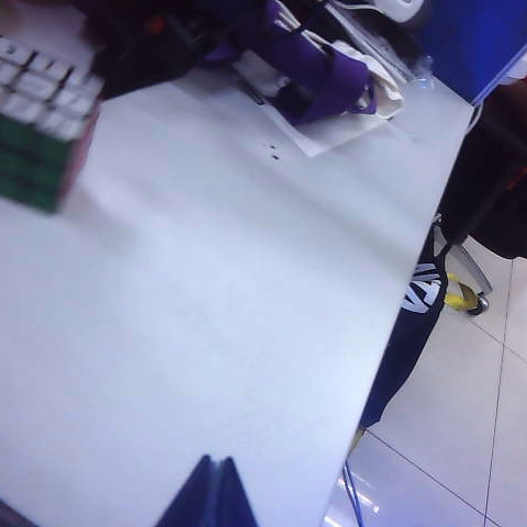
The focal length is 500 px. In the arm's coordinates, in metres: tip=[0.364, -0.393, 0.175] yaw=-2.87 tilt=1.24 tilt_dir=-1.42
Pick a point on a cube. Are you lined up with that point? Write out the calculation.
Cube: at (25, 104)
Where the gripper would land if lowered vertically: below the image
Offset right in the image ≈ -0.087 m
Offset up in the image ≈ 0.175 m
Image right, in the arm's axes = (cos(yaw), sin(yaw)) = (cos(-2.87), sin(-2.87)) = (-0.963, -0.268)
Image up, in the arm's axes = (-sin(yaw), cos(yaw)) = (0.268, -0.963)
Move = offset right × image right + offset up × image up = -0.087 × (-0.963, -0.268) + 0.175 × (0.268, -0.963) = (0.131, -0.145) m
Goal = tip + move = (0.364, -0.393) + (0.131, -0.145) = (0.495, -0.538) m
Length of the move = √(0.131² + (-0.145)²) = 0.195 m
Lined up (within 0.02 m)? 0.195 ≥ 0.02, so no
